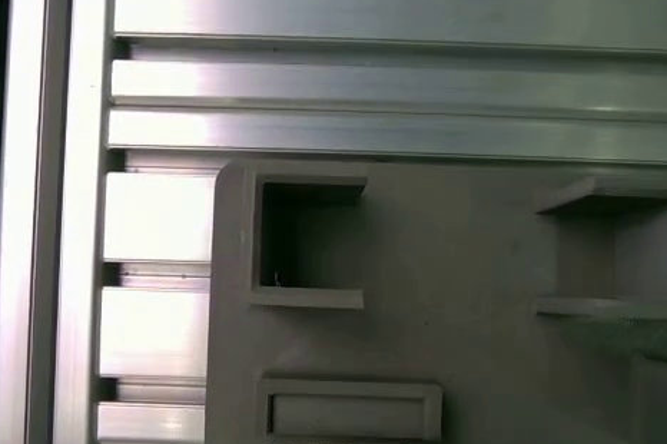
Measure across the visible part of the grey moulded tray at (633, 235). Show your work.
True span: about 3.9 cm
Opposite edges: (623, 319), (625, 178)
Span in the image = sqrt((625 - 623)^2 + (319 - 178)^2) = 141 px
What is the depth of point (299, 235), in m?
0.192
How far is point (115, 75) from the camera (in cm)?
20.2
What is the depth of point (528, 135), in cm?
20.0
